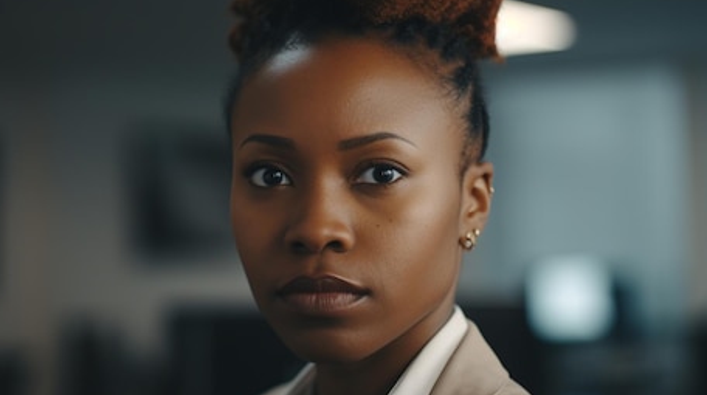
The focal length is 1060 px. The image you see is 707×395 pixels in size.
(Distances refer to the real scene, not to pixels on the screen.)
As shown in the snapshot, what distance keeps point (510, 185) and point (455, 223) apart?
11.6ft

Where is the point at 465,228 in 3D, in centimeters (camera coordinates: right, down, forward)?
(12, 3, 111)

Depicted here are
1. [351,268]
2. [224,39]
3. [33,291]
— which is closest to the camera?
[351,268]

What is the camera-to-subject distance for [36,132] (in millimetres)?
3295

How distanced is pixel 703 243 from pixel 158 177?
2.29 m

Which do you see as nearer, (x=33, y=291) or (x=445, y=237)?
(x=445, y=237)

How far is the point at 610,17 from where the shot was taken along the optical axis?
4.05m

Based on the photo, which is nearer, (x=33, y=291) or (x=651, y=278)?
(x=33, y=291)

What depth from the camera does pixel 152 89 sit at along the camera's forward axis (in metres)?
3.62

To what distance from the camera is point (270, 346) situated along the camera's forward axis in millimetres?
2351

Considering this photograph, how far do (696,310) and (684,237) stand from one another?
31 centimetres

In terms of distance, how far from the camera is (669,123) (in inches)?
175

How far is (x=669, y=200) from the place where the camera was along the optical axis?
435cm

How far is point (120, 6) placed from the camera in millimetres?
3524

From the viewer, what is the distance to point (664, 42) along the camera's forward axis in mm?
4360

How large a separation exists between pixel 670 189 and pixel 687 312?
547 millimetres

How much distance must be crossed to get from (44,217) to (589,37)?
2.24 meters

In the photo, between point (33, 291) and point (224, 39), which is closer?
point (33, 291)

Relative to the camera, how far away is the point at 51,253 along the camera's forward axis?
10.8 ft

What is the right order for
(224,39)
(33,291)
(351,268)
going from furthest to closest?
(224,39) > (33,291) > (351,268)

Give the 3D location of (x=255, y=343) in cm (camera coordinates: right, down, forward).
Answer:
(-22, 32, 234)

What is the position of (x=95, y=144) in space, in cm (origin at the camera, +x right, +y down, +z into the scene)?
(-82, -17, 341)

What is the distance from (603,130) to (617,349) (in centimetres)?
92
